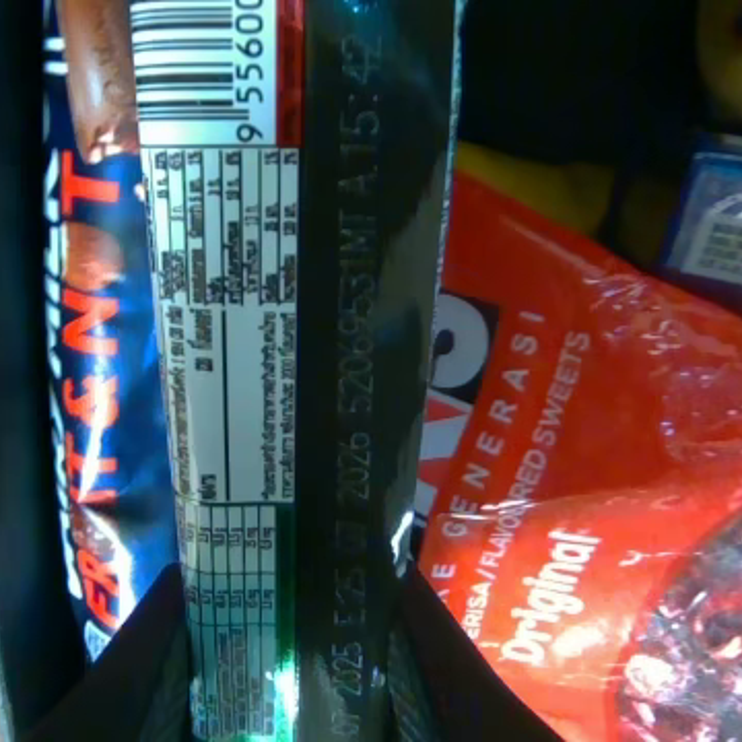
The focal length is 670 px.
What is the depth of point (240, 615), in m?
0.076
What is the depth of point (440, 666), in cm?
6.4
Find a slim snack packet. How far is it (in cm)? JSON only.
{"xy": [299, 91], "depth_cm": 5.7}
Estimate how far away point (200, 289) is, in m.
0.063
